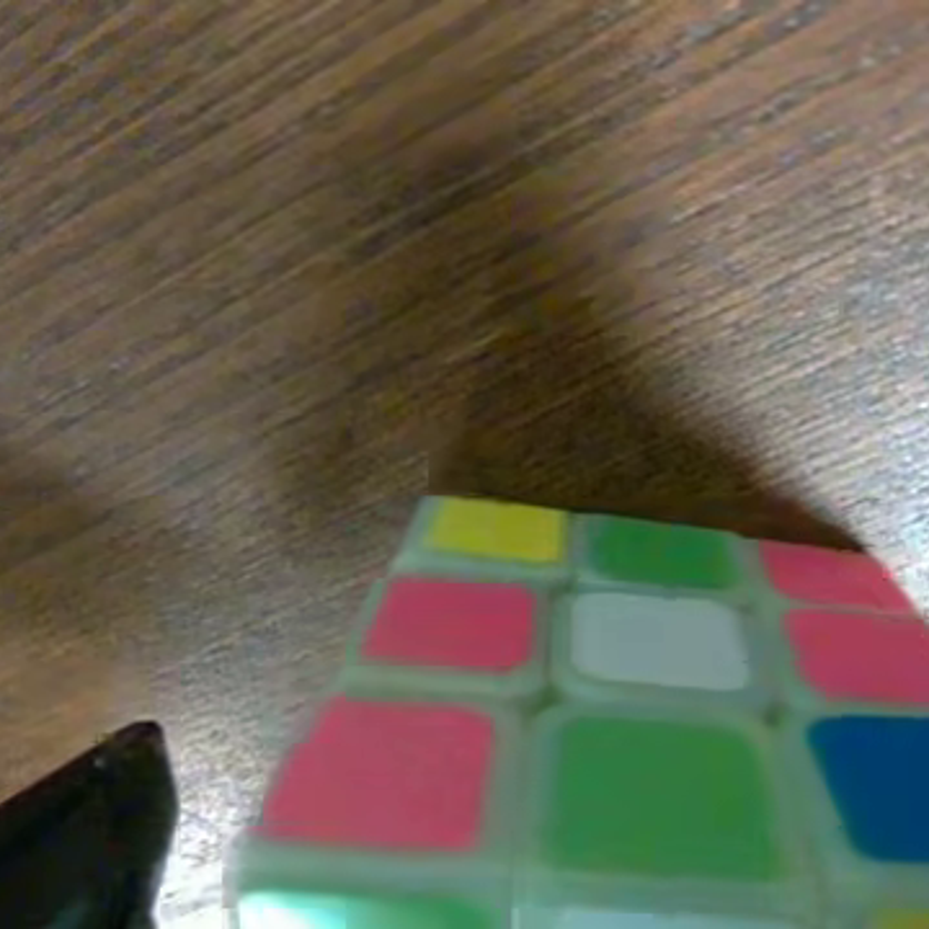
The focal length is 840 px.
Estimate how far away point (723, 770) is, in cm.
6.3
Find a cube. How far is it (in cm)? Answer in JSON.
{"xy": [450, 643], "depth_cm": 7.5}
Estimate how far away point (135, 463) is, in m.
0.106
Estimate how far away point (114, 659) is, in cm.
11.6
